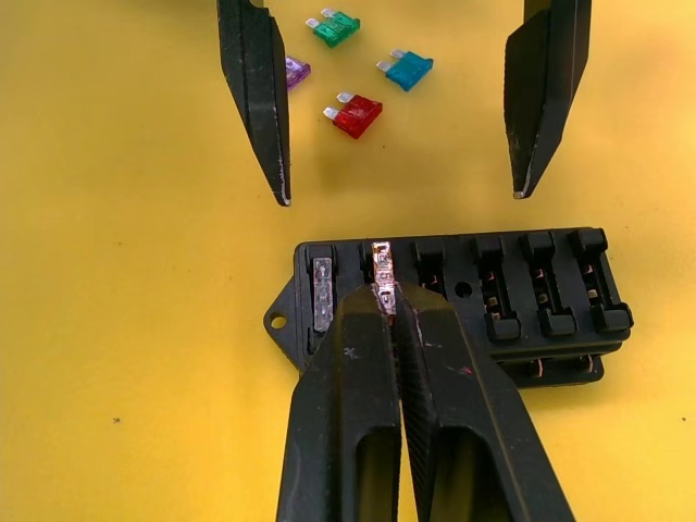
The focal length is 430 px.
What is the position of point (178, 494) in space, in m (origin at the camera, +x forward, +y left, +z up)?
(0.116, 0.047, -0.065)

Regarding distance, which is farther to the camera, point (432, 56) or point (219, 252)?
point (432, 56)

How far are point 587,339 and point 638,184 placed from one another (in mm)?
78

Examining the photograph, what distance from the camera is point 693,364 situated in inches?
5.28

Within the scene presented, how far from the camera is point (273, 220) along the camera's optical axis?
151 mm

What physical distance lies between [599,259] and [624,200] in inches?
1.93

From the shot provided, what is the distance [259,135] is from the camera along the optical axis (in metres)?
0.12

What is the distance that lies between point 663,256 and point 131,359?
0.18 m

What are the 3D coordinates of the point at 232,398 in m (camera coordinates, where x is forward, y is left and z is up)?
(0.127, 0.035, -0.042)

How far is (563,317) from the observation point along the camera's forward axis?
11.8 cm

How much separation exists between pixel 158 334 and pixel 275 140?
0.07m

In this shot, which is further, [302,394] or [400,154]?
[400,154]

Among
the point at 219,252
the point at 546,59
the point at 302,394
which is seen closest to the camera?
the point at 302,394

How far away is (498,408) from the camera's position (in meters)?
0.06

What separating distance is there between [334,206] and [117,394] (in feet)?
0.30

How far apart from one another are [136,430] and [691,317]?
18.0cm

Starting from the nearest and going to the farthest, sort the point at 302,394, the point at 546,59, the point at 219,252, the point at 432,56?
the point at 302,394, the point at 546,59, the point at 219,252, the point at 432,56

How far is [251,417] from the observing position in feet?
0.41

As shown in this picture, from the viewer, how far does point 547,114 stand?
119mm

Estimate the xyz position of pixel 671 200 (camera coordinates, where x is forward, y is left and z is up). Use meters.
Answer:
(0.157, -0.121, 0.021)

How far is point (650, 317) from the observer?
14.1 centimetres

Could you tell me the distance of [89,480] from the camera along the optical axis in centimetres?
11.6
